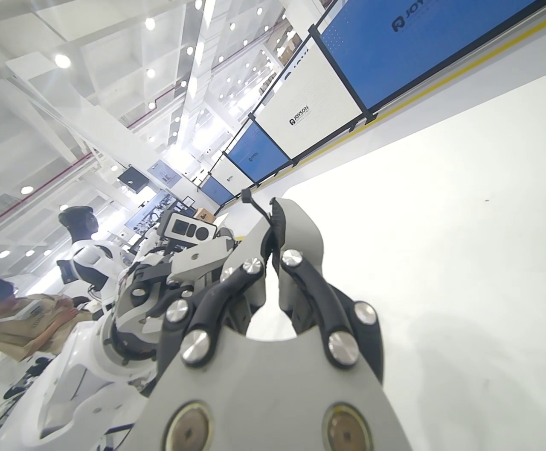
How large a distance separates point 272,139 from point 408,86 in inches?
69.43

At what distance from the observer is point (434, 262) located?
213 millimetres

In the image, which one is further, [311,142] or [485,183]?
[311,142]

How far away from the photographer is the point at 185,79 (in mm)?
5597

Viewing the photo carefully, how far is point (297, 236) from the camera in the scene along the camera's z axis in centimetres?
10.1

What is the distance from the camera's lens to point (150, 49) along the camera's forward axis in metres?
4.747

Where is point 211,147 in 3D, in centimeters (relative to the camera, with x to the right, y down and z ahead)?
(-202.5, -209.6, 593.1)

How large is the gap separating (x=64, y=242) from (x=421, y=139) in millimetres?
7781

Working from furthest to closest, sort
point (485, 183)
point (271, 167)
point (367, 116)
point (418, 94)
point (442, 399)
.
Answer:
1. point (271, 167)
2. point (367, 116)
3. point (418, 94)
4. point (485, 183)
5. point (442, 399)

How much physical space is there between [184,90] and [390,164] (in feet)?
23.198

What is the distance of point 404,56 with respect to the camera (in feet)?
5.675

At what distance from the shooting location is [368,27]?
1.689m

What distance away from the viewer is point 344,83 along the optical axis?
2.074 meters

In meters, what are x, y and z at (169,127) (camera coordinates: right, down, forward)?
(-3.245, -2.634, 5.717)

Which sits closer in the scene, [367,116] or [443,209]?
[443,209]

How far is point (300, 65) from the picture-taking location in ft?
6.946

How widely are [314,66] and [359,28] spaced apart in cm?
49.0
